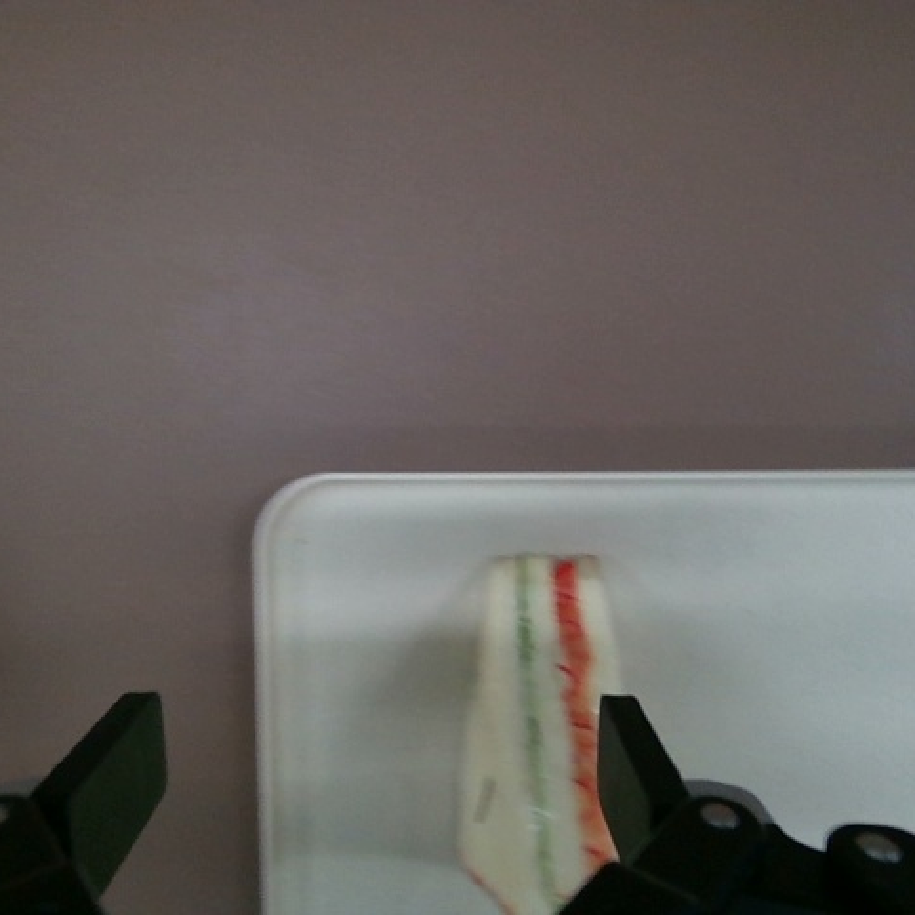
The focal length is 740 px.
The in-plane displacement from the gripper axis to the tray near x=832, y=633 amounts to 0.198 metres to the right and 0.056 metres down.
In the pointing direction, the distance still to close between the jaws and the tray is 0.176 metres.
